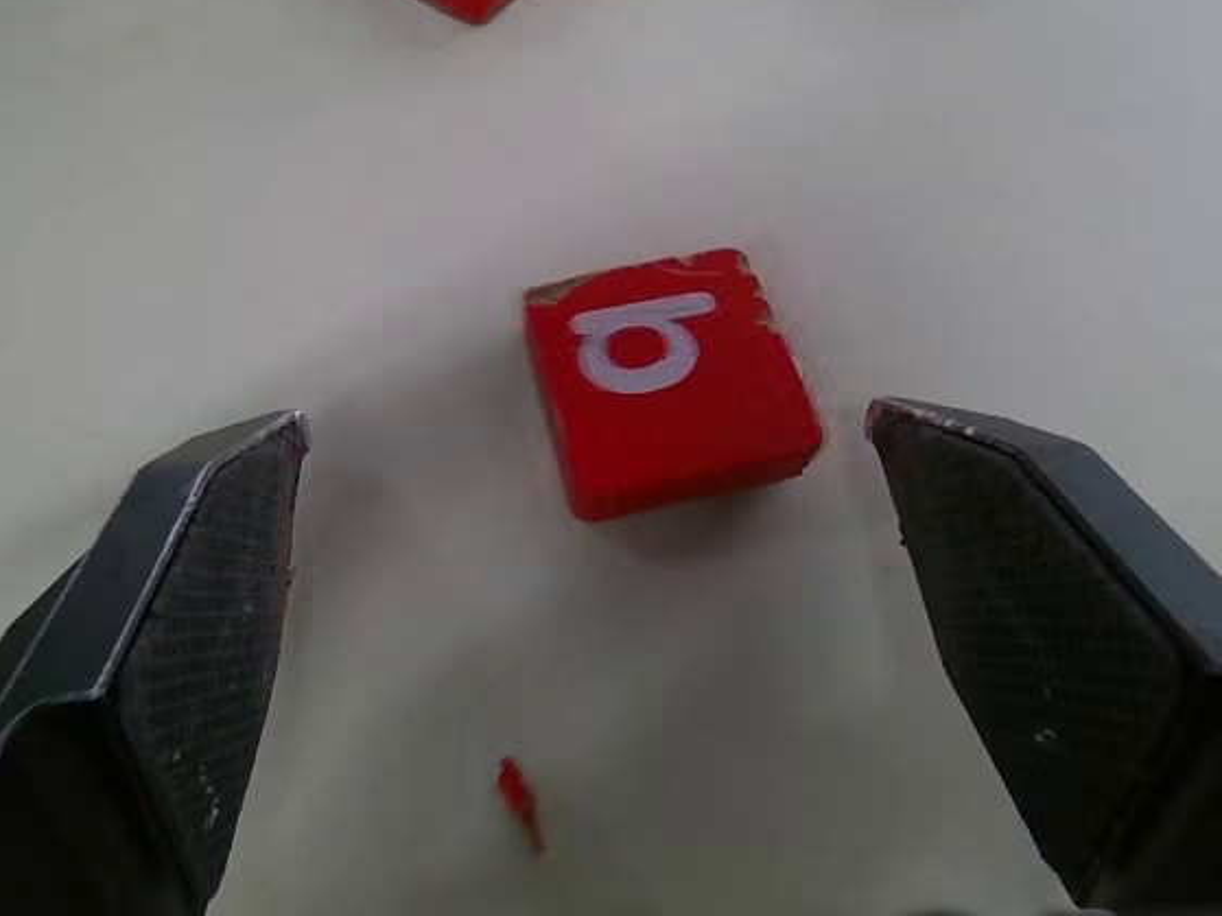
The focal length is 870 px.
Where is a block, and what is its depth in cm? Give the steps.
Location: (676, 396)
Edge pixels: (548, 411), (787, 351)
Size in pixels = sqrt((787 - 548)^2 + (411 - 351)^2) = 246 px
Physical size: about 3.0 cm
Depth = focal length * physical size / size in pixels = 870 * 3.0 / 246 = 10.6 cm
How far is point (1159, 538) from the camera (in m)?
0.06
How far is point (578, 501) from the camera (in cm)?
10.2
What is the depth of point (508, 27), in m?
0.14
